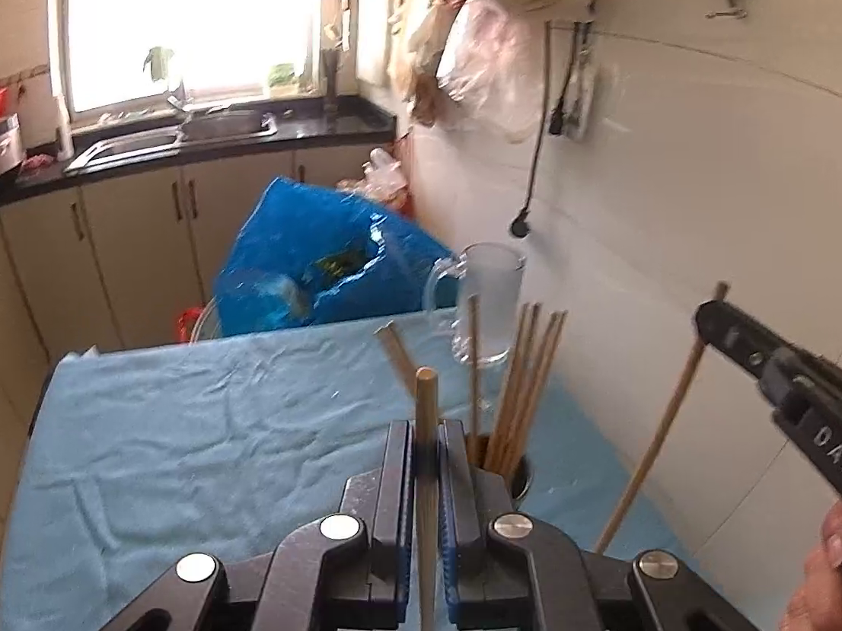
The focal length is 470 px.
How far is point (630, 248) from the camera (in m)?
0.594
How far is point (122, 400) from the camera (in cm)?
50.8
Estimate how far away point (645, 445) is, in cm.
60.9
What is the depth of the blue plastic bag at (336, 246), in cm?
90.3
